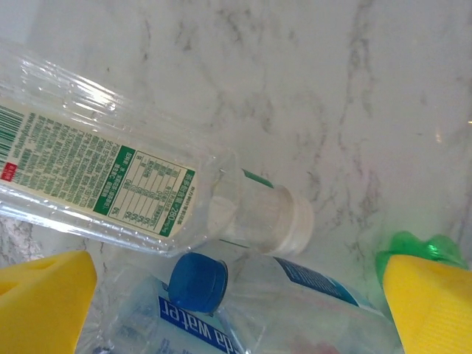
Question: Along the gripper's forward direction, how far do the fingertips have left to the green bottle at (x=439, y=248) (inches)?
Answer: Roughly 3.5 inches.

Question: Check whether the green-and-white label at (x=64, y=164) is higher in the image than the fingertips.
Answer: Yes.

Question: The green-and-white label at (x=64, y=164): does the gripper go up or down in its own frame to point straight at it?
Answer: Up.

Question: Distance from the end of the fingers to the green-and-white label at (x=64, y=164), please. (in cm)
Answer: Roughly 6.8 centimetres.

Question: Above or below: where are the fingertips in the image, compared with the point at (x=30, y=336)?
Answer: Above.

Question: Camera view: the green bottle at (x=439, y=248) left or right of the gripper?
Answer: Right.

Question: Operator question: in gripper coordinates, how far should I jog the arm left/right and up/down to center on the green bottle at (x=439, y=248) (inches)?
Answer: Right by 5.8 inches, down by 3.0 inches.

